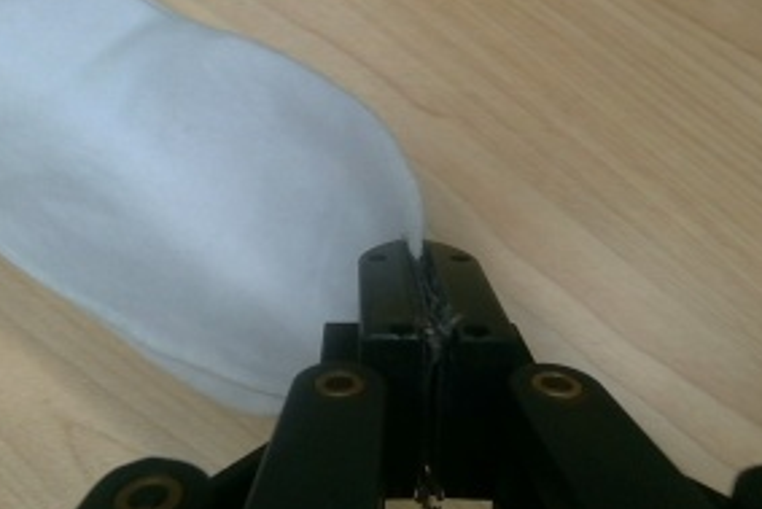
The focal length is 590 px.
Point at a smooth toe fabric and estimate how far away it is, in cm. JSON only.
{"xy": [119, 173], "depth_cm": 14.7}
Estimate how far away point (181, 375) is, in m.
0.144
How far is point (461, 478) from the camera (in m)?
0.080
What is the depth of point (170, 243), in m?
0.146
